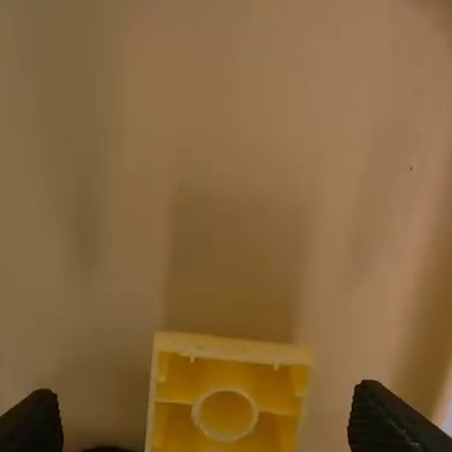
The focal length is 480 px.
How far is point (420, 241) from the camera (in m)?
0.108
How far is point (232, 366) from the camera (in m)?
0.099
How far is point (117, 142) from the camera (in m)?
0.105
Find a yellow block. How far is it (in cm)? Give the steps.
Pixel: (220, 443)
Edge pixels: (147, 429), (296, 441)
Apparent size = √((296 - 147)² + (441 - 429)²) = 149 px
True size ≈ 3.1 cm
Distance from the camera = focal length × true size / apparent size = 480 × 3.1 / 149 = 10.0 cm
